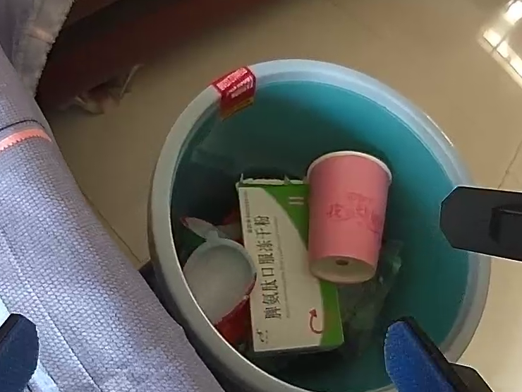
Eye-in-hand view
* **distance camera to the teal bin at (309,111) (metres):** 0.324
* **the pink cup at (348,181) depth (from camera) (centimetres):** 31.3
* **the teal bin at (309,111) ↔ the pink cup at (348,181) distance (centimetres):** 6.2
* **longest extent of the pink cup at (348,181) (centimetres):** 10.1
